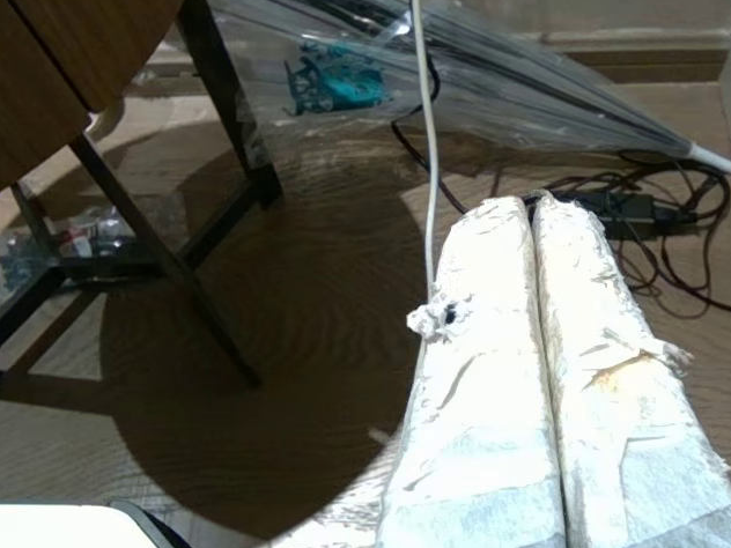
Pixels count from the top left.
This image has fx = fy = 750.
Prompt: Range to the point at (69, 333)?
a) 574 centimetres b) 300 centimetres c) 157 centimetres d) 82 centimetres
Response: d)

Prompt: Is the point at (204, 36) at a shallower depth than the point at (717, 169)?
a) No b) Yes
Response: b)

Prompt: I'm wondering how far the point at (717, 169) is from the point at (145, 137).
a) 147 centimetres b) 14 centimetres c) 31 centimetres d) 67 centimetres
Response: d)

